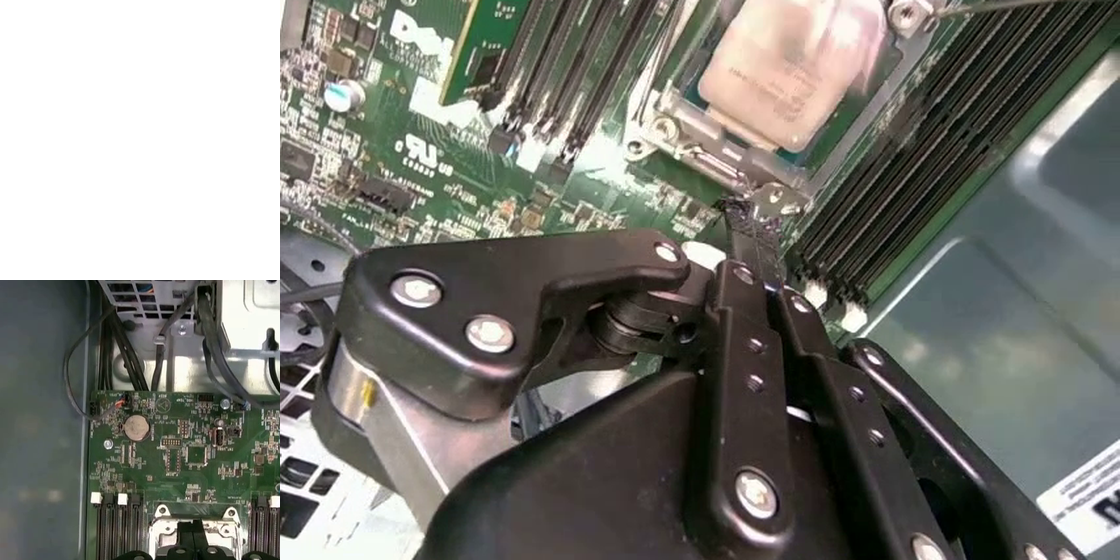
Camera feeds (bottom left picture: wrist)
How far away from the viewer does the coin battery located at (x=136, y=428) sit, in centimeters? I'd estimate 19.8 cm.
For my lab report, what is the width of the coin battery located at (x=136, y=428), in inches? 0.8 in, roughly.
